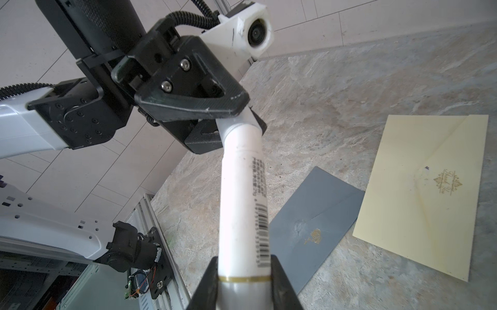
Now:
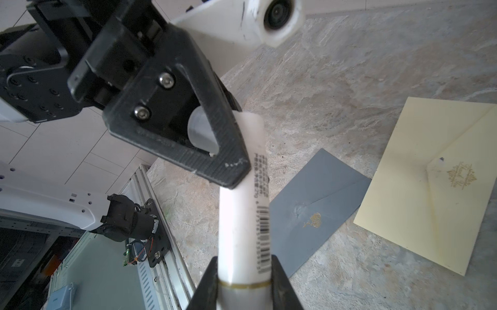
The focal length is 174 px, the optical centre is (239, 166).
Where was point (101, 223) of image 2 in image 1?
[106, 250]
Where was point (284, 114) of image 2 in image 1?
[279, 138]
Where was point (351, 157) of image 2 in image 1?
[344, 173]
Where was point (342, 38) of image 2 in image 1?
[325, 69]
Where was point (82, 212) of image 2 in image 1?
[89, 238]
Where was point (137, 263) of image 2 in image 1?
[139, 295]
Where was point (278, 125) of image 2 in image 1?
[274, 148]
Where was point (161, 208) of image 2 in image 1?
[164, 235]
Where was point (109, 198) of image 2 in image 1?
[114, 225]
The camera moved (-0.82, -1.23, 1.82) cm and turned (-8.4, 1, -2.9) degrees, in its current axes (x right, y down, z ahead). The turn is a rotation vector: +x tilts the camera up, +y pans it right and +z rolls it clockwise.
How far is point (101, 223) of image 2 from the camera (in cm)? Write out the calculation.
In image 1: (106, 250)
Lens distortion: small, but non-square pixels can throw off triangulation
Depth by eye ≈ 36.5 cm
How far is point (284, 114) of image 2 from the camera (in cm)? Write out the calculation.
In image 1: (279, 138)
Lens distortion: small
With the camera's turn undone = (279, 138) rotated by (8.4, -1, 2.9) degrees = (279, 113)
Parallax in x = 279 − 284 = -5 px, too small to triangulate
Depth by eye ≈ 42.7 cm
